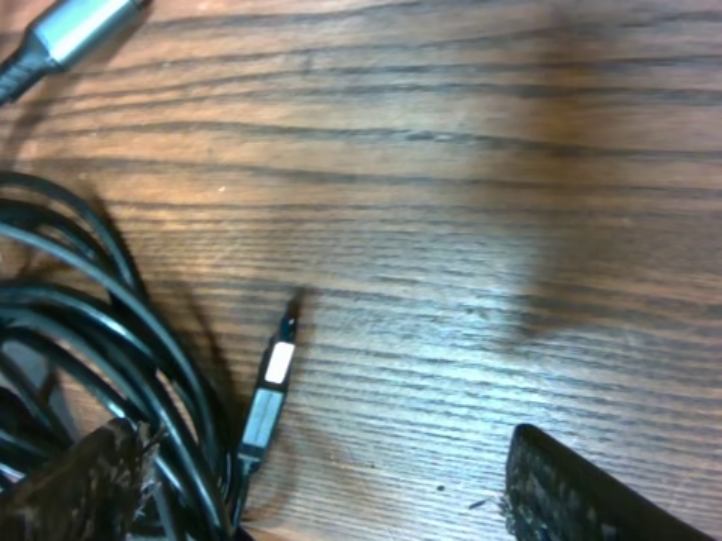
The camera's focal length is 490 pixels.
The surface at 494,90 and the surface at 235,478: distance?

0.12 m

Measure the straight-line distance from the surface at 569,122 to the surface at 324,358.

0.08 m

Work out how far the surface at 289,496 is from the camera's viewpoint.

0.16 m

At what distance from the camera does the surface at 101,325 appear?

0.13 m

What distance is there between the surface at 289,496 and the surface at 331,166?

0.11 m

